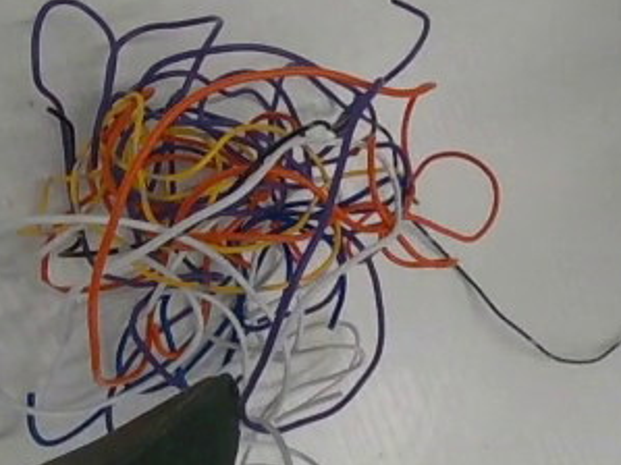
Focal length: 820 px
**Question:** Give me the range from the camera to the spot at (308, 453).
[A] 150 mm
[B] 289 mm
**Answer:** [B] 289 mm

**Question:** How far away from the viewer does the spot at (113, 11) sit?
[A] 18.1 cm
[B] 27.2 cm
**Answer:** [B] 27.2 cm

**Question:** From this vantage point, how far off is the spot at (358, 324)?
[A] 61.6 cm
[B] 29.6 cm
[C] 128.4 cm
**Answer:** [B] 29.6 cm

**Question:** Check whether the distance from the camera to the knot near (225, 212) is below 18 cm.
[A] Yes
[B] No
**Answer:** [B] No

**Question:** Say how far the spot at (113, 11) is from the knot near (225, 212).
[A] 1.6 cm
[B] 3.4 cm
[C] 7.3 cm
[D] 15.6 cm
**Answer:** [C] 7.3 cm

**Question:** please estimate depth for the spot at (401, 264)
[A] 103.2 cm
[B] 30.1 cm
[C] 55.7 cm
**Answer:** [B] 30.1 cm

